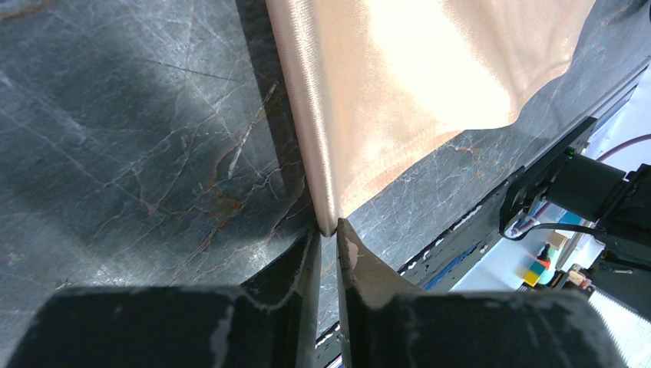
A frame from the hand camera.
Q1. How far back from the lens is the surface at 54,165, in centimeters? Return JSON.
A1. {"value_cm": 7.5}

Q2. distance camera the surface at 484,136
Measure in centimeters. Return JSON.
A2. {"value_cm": 22.9}

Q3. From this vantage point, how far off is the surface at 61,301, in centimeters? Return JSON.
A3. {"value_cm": 3.3}

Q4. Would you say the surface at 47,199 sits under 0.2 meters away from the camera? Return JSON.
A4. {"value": true}

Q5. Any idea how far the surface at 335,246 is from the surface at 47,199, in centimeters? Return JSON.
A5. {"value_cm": 12.1}

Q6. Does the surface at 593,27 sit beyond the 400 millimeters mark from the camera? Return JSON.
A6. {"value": false}

